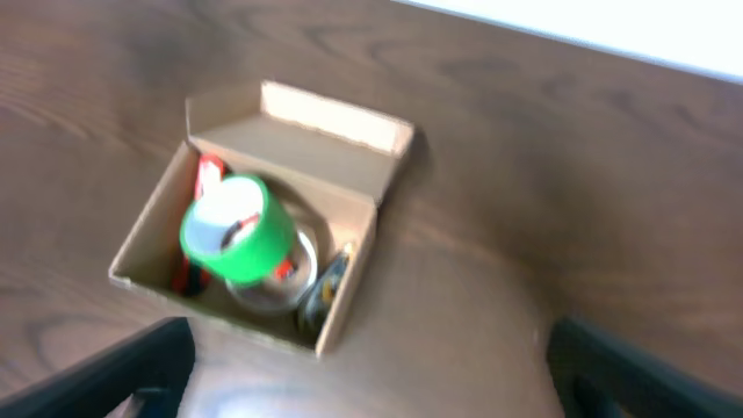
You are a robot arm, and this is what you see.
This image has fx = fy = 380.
If someone accidentally deleted half the image and the green roll vanished, which half went, left or right?
1: left 2: right

1: left

If the photo were rotated 360 degrees, which side would the green roll end up on, right or left?
1: left 2: right

1: left

